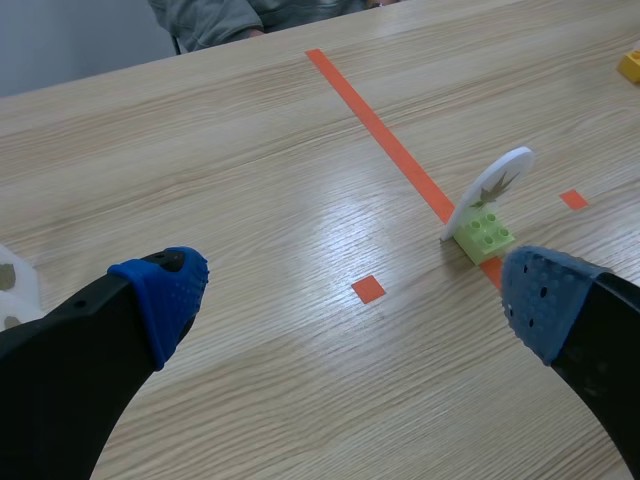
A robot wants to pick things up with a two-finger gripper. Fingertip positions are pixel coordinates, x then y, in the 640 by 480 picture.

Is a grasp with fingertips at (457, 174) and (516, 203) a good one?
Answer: Yes

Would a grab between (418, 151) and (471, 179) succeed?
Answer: No

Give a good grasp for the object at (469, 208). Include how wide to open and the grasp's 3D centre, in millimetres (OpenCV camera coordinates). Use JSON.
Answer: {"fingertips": [[461, 171], [531, 201]], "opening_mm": 52, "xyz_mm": [125, -45, 284]}

